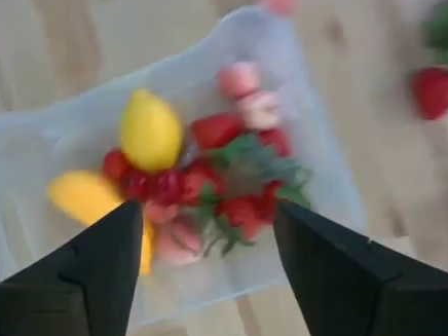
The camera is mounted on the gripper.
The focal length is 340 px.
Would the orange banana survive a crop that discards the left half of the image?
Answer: no
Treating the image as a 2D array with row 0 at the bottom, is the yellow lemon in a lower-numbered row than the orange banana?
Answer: no
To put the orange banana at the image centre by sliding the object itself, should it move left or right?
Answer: right
